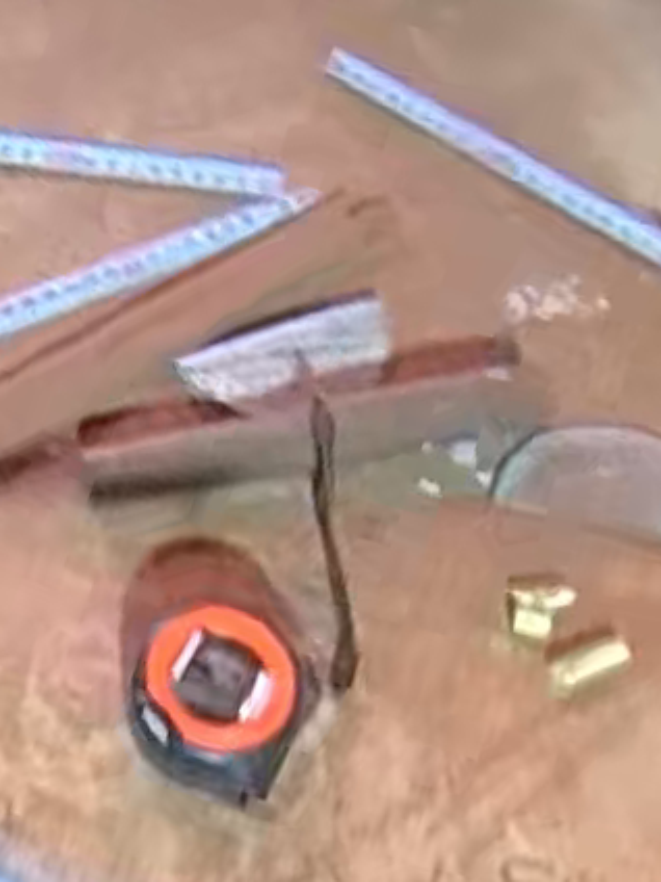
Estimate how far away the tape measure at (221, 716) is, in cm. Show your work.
Endpoints: (256, 615), (175, 781)
True span ≈ 6.4 cm
Span in the image = √((256 − 175)² + (781 − 615)²) = 185 px
Focal length ≈ 1360 px
Distance from the camera = focal length × true span ÷ span in the image = 1360 × 6.4 ÷ 185 = 47.0 cm
